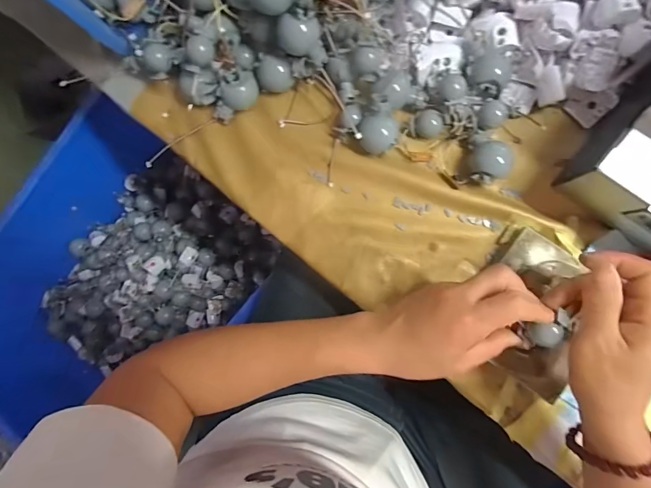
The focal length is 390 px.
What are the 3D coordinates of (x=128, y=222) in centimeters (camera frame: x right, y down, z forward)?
(-39.3, -4.2, 77.4)

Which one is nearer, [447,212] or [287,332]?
[287,332]

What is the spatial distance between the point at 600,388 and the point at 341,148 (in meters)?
0.277

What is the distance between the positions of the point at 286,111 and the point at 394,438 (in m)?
0.355

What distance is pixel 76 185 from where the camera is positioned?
68.7cm

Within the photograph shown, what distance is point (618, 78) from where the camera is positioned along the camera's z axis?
33.3 centimetres

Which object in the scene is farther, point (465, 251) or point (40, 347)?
point (40, 347)

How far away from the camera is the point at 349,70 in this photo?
1.171ft

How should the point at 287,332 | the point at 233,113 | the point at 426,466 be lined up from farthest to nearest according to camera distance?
the point at 426,466 > the point at 233,113 > the point at 287,332

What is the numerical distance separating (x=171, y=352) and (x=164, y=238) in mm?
468

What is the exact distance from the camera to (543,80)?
340 mm

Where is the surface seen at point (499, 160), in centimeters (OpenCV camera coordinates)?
(15.2, -7.3, 33.8)

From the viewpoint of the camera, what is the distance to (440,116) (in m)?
0.355

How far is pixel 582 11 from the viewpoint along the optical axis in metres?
0.326

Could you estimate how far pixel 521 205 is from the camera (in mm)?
360

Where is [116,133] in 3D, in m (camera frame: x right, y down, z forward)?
(-0.355, -0.188, 0.657)

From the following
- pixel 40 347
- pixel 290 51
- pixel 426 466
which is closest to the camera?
pixel 290 51

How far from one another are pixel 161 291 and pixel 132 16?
18.27 inches

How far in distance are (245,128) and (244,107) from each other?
0.066 feet

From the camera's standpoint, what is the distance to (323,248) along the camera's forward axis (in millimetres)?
384

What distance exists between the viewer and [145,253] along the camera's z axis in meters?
0.708

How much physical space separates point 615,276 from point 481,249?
0.417 feet

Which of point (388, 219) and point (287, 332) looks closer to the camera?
point (287, 332)
